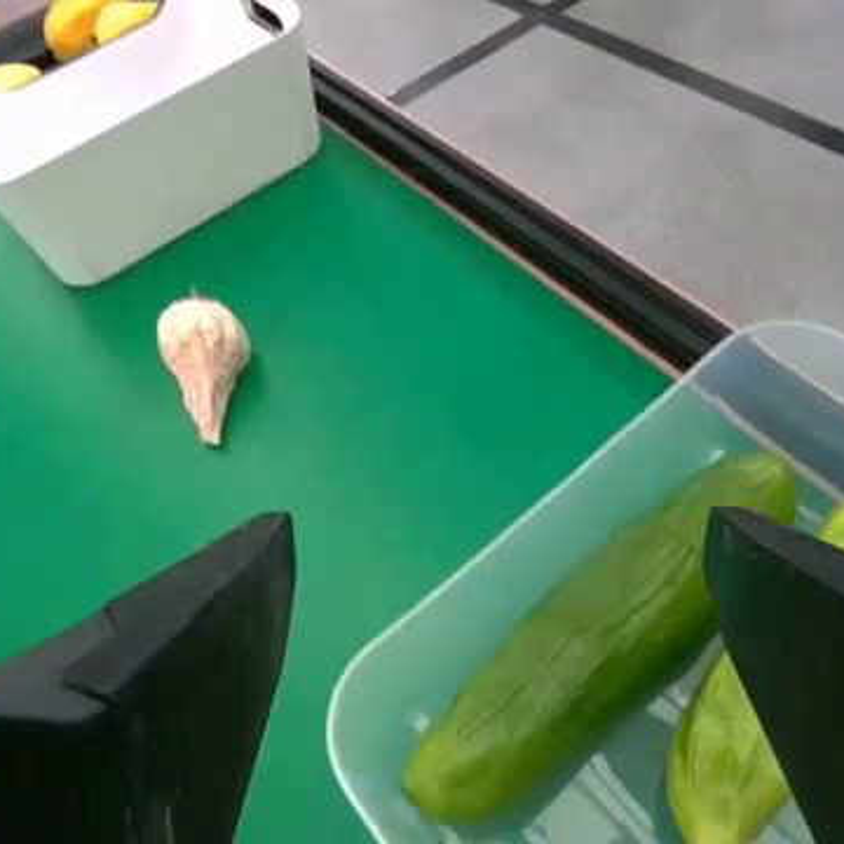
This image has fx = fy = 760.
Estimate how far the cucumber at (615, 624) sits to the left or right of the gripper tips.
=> 5 cm to the right
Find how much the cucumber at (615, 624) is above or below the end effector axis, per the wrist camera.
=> 8 cm down
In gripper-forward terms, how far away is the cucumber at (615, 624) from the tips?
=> 10 cm
